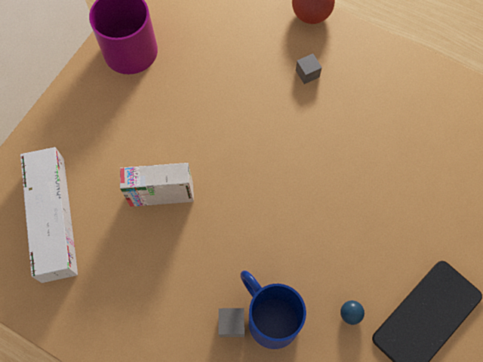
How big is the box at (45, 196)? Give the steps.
Actual size ≈ 17.9 cm
Opposite edges: (40, 150), (55, 279)
Size in the image = √((55 − 40)² + (279 − 150)²) = 130 px
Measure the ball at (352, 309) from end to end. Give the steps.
Actual size ≈ 3.0 cm
Opposite edges: (352, 300), (352, 324)
Size in the image = 324 − 300 = 24 px
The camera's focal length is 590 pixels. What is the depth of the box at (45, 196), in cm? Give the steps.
Distance from the camera = focal length × actual size ÷ size in the image = 590 × 17.9 ÷ 130 = 81.2 cm
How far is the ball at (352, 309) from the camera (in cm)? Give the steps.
Distance from the camera = focal length × actual size ÷ size in the image = 590 × 3.0 ÷ 24 = 73.8 cm
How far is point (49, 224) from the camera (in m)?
0.77
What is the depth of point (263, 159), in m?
0.85
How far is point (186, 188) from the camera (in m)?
0.77
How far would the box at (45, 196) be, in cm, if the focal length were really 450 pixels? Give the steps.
Distance from the camera = focal length × actual size ÷ size in the image = 450 × 17.9 ÷ 130 = 62.0 cm
